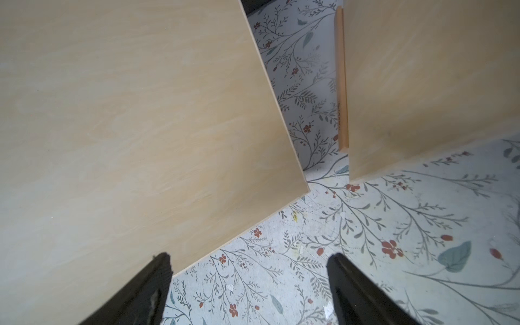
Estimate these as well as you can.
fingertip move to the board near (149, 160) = 84 millimeters to the left / 21 millimeters up / 68 millimeters forward
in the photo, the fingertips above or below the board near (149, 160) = below
